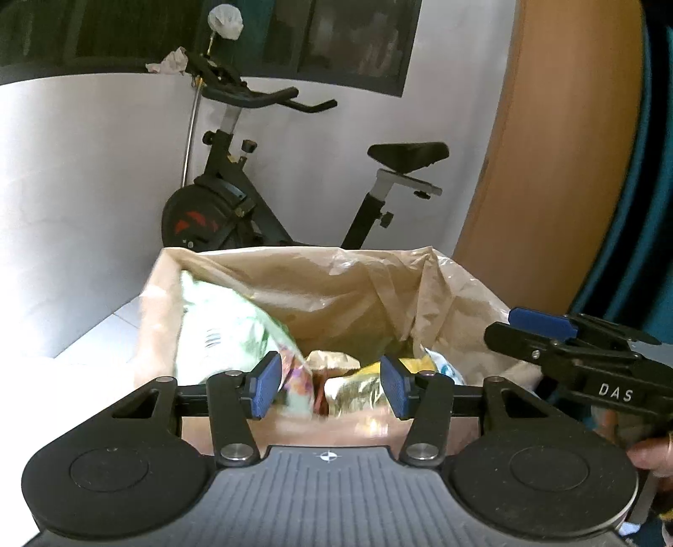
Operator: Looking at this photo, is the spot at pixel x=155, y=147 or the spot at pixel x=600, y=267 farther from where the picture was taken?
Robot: the spot at pixel x=155, y=147
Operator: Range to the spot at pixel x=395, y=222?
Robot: 46.4 inches
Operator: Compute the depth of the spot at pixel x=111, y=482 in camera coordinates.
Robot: 1.6 inches
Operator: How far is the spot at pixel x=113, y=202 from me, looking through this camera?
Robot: 37.8 inches
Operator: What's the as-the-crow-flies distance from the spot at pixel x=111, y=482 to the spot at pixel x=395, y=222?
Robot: 47.4 inches
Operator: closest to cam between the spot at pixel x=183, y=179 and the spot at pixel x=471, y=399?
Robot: the spot at pixel x=471, y=399
